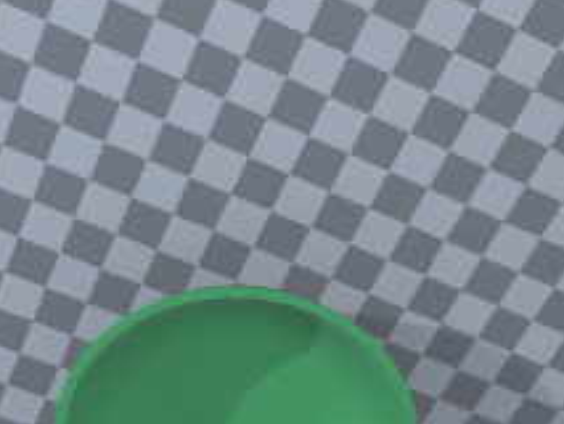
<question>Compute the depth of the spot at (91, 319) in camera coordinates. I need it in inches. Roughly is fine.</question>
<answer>About 10 inches</answer>
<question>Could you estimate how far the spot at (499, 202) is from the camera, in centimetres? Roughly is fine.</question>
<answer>About 23 centimetres</answer>
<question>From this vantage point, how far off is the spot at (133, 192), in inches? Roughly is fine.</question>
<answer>About 9 inches</answer>
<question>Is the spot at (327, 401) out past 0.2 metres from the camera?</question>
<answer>Yes</answer>
